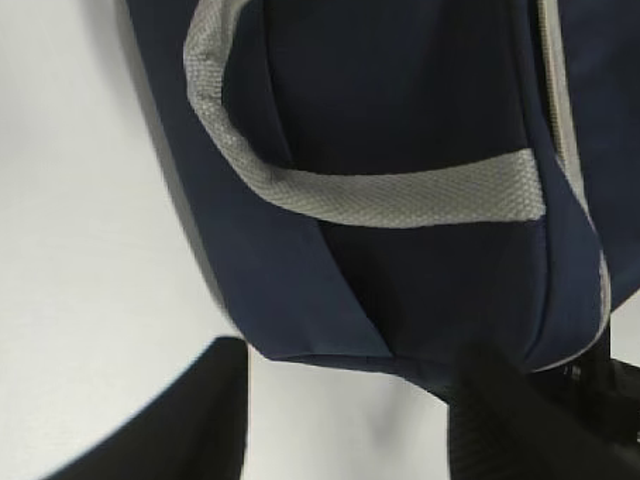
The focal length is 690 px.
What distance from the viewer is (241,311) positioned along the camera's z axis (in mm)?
338

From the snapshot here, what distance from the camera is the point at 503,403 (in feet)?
0.310

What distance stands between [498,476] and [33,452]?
0.269 meters

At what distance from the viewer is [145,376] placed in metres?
0.332

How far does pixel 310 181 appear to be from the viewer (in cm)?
24.2

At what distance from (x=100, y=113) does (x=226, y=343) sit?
24.0cm

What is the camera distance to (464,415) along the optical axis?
0.359ft

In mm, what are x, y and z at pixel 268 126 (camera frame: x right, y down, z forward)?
(-19, -41, 251)

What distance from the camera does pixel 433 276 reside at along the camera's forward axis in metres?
0.225

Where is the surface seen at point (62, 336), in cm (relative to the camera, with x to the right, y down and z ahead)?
(-11.4, 4.3, 31.6)

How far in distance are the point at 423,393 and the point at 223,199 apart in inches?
7.18

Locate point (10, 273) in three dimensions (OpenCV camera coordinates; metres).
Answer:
(-0.133, 0.014, 0.307)

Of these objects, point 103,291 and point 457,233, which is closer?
point 457,233

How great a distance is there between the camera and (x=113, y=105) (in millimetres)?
328

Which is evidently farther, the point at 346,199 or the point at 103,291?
the point at 103,291

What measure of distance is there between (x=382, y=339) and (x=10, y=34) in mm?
210

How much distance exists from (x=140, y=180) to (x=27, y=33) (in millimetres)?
79

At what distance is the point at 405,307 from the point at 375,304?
0.049 feet

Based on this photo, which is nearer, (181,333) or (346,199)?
(346,199)

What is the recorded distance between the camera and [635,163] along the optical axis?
0.768ft

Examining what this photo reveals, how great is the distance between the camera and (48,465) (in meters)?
0.312
